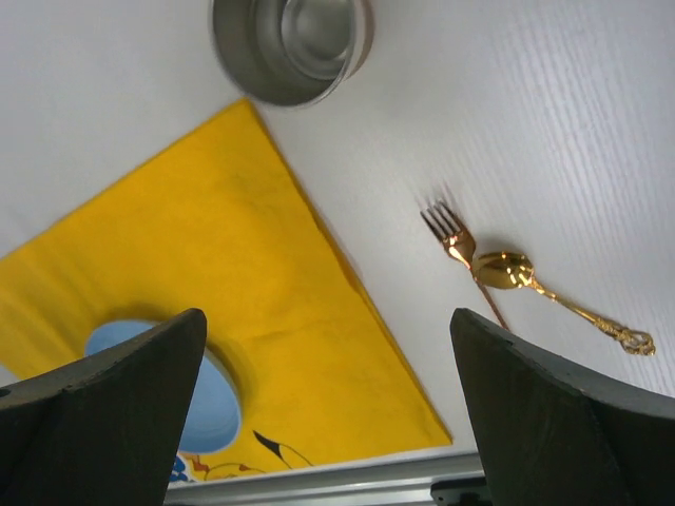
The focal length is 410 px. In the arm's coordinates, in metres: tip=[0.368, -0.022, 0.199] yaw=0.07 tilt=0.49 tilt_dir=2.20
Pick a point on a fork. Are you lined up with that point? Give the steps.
Fork: pixel (446, 226)
Where the gripper would land: (396, 178)
Offset right in the image ≈ 0.040 m
Offset up in the image ≈ -0.033 m
Image right, in the arm's axes = (cos(yaw), sin(yaw)) = (cos(0.07), sin(0.07)) = (0.998, 0.070)
Image up, in the arm's axes = (-sin(yaw), cos(yaw)) = (-0.070, 0.998)
Move = offset right × image right + offset up × image up = 0.040 × (0.998, 0.070) + (-0.033) × (-0.070, 0.998) = (0.042, -0.030) m
New position = tip + move = (0.368, -0.022) + (0.042, -0.030) = (0.410, -0.052) m
Length of the move = √(0.042² + (-0.030)²) = 0.052 m
Lined up (within 0.02 m)? 0.052 ≥ 0.02, so no
